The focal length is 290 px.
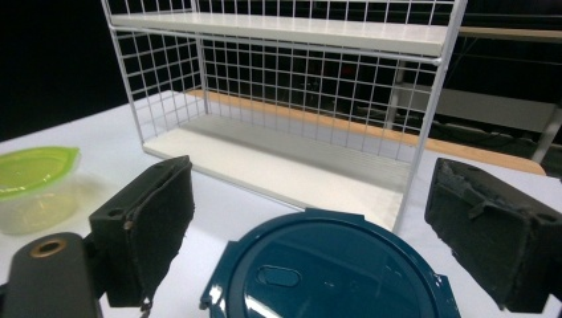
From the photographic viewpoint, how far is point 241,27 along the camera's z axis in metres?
0.28

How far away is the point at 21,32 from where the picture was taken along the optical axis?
85.6cm

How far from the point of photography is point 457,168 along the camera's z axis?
0.284 feet

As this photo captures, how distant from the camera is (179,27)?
31.8 cm

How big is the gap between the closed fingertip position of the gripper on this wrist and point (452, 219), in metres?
0.05

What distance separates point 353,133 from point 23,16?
1.03 metres

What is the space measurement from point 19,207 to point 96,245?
316 millimetres

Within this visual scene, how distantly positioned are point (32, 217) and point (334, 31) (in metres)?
0.36

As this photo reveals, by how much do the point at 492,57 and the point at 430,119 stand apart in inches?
61.22

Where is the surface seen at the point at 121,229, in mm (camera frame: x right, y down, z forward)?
(-35, 16, 64)

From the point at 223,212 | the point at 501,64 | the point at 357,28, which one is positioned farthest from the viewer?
the point at 501,64

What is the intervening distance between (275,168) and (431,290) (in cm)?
25.4

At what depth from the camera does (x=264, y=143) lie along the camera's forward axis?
0.46 metres

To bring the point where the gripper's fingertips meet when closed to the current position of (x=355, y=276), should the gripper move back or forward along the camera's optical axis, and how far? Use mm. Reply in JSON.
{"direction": "forward", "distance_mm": 74}

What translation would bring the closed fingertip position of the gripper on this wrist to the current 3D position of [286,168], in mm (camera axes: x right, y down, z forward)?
(1, 5, 288)

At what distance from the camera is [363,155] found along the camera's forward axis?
43.3 centimetres

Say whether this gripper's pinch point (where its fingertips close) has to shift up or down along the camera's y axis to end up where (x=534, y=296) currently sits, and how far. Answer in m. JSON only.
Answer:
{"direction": "down", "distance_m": 0.024}

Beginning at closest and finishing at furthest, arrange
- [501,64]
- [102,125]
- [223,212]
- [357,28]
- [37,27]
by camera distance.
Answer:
[357,28] → [223,212] → [102,125] → [37,27] → [501,64]

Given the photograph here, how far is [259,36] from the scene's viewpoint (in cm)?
27.4

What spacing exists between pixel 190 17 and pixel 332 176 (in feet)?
0.95

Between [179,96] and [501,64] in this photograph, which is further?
[501,64]

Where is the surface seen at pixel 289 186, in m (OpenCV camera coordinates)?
(0.012, 0.034, 0.366)

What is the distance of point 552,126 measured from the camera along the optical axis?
138.3 centimetres

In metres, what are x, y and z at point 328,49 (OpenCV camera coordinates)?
(0.042, -0.096, 0.250)

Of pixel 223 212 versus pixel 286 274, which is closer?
pixel 286 274

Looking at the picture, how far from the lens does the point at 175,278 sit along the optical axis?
26.3cm

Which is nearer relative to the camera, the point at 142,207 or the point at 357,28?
the point at 142,207
